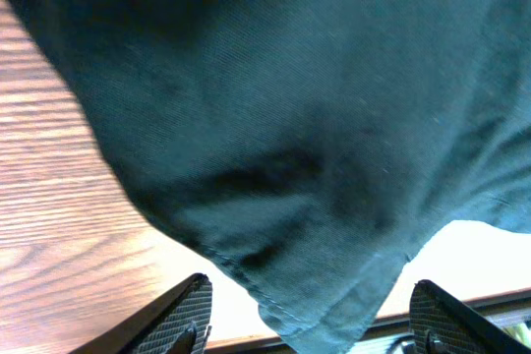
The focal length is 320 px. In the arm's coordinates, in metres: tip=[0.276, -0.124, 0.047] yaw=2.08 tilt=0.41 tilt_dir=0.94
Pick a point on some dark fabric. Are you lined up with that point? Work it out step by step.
Dark fabric: at (320, 126)
Spot straight below the gripper: (289, 171)
Error right in the image ≈ 0.012 m
Error up in the image ≈ 0.018 m
Image right, in the arm's axes = (cos(yaw), sin(yaw)) = (cos(2.08), sin(2.08)) = (-0.487, 0.873)
Image up, in the arm's axes = (-sin(yaw), cos(yaw)) = (-0.873, -0.487)
Move = error right * image right + error up * image up = 0.012 * (-0.487, 0.873) + 0.018 * (-0.873, -0.487) = (-0.022, 0.002) m
Goal = tip + move = (0.276, -0.124) + (-0.022, 0.002) = (0.254, -0.122) m
Distance to move = sqrt((-0.022)^2 + 0.002^2) = 0.022 m
Lined up (within 0.02 m)? 0.022 >= 0.02, so no
